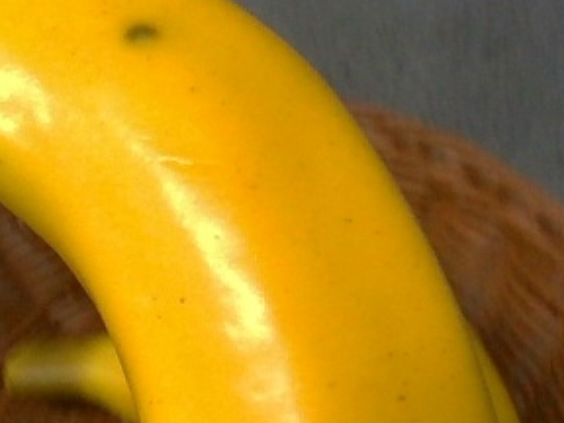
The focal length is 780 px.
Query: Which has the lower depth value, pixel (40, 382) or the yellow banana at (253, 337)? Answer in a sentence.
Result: Of pixel (40, 382) and the yellow banana at (253, 337), the camera is closer to the yellow banana at (253, 337).
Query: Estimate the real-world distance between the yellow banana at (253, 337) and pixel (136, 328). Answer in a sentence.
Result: The vector from the yellow banana at (253, 337) to pixel (136, 328) has a length of 0.5 inches.
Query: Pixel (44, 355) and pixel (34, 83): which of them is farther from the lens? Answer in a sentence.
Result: In terms of distance to the camera, between pixel (44, 355) and pixel (34, 83) the larger belongs to pixel (44, 355).
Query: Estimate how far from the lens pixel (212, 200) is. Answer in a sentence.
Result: Pixel (212, 200) appears at a camera distance of 3.0 inches.
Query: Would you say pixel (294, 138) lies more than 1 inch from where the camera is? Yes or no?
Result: Yes.
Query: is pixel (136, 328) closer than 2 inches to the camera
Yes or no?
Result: No.
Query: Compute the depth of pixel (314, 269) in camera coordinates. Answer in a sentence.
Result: Pixel (314, 269) lies at roughly 2.9 inches from the camera.
